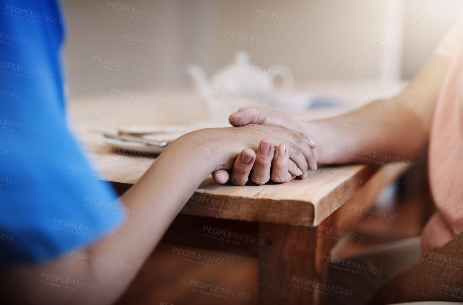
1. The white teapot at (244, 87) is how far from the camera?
105.7 cm.
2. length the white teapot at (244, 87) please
24.0 cm or so.
